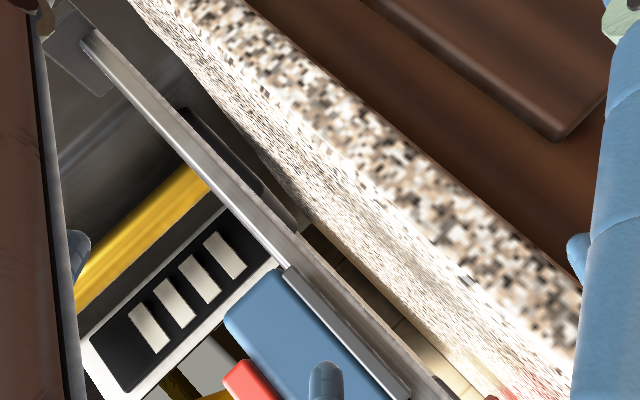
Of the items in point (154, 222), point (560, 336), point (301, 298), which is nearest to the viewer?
point (560, 336)

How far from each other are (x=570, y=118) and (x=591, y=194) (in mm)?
47

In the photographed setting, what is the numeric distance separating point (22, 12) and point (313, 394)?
17.9 centimetres

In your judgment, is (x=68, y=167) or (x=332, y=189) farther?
(x=68, y=167)

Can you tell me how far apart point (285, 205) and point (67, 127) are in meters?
0.541

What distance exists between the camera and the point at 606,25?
0.069 metres

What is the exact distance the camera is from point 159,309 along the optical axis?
77.1 cm

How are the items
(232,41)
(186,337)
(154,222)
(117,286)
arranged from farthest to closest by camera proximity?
(117,286)
(186,337)
(154,222)
(232,41)

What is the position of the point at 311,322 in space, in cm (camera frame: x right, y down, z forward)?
(-0.5, 7.2, 29.4)

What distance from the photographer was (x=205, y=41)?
33.3 centimetres

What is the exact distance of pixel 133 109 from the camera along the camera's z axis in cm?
58.1

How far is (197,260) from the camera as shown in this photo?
778 mm

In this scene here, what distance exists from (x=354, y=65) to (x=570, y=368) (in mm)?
233

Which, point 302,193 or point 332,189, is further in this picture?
point 302,193

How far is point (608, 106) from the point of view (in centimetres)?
6.2

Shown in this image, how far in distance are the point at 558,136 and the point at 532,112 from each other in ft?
0.070

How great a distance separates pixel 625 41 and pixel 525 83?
0.265 m

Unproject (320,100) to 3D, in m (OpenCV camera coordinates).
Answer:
(0.000, -0.059, 0.298)

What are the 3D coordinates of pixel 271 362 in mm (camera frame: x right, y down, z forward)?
(-28, 94, 291)

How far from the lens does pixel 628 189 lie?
51mm

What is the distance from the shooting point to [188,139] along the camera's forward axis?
373 millimetres

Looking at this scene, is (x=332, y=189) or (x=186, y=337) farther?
(x=186, y=337)

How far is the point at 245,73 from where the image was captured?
0.316 m
